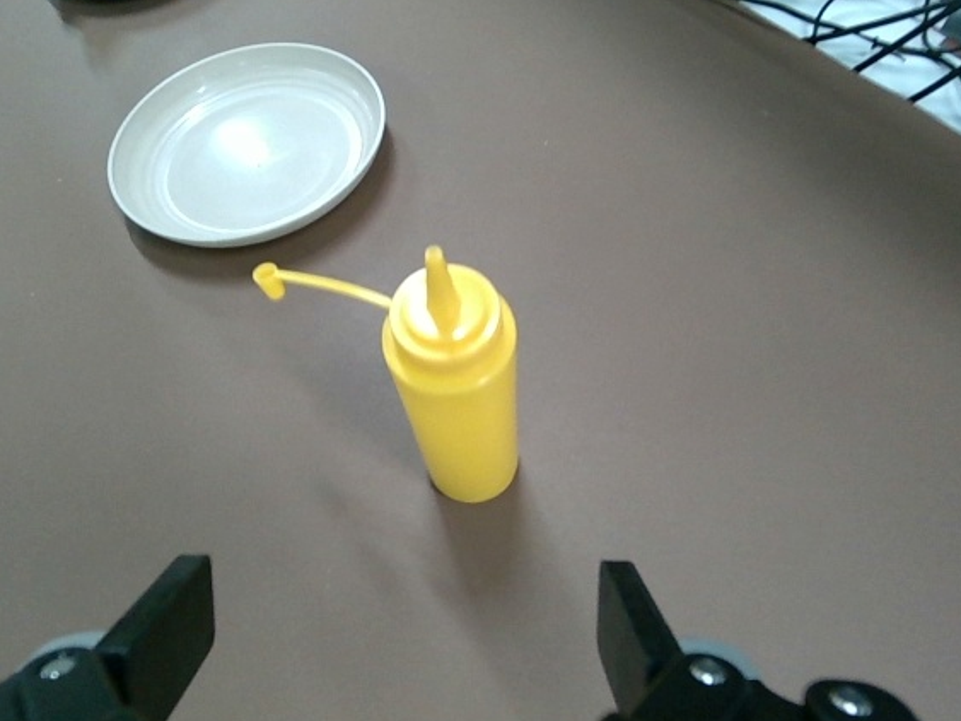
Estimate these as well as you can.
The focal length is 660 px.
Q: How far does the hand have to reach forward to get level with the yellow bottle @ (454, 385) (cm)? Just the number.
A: 6.5
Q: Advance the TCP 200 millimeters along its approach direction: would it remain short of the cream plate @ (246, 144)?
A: Yep
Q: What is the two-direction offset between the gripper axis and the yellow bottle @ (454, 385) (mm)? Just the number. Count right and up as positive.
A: [11, 35]
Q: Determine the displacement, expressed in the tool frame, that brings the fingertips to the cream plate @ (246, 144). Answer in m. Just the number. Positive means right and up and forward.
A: [-0.140, 0.162, 0.345]
